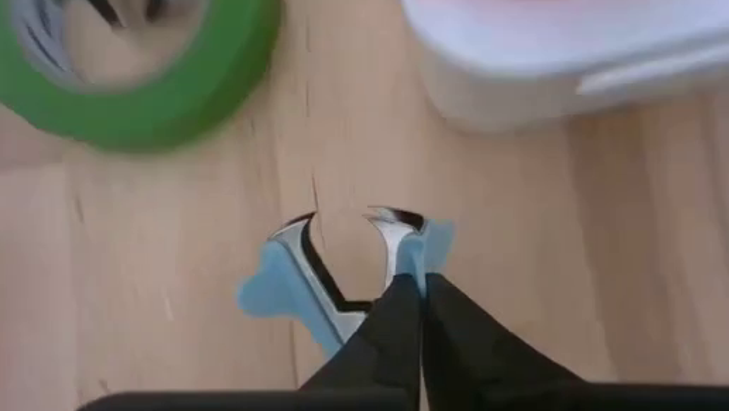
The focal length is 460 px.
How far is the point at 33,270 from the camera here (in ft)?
0.63

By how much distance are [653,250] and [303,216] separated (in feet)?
0.43

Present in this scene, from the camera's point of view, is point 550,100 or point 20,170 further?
point 20,170

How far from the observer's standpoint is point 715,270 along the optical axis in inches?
6.27

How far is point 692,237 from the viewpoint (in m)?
0.16

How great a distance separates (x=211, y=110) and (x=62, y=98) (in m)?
0.05

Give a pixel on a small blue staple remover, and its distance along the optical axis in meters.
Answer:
[325, 278], 0.142 meters

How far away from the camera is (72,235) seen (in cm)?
19.2

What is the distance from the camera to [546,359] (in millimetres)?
65

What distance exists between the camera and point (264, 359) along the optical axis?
177 mm

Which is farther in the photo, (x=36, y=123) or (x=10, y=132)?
(x=10, y=132)

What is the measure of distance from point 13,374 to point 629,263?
0.25m

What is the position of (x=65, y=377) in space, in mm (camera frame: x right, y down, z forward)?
(-121, 70, 186)

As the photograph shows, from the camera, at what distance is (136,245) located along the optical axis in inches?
7.39

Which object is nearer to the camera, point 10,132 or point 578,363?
point 578,363

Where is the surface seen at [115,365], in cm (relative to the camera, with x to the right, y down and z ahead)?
(-10.0, 6.4, 18.4)

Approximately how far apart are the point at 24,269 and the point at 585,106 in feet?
0.76

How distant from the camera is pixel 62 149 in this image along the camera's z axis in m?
0.20
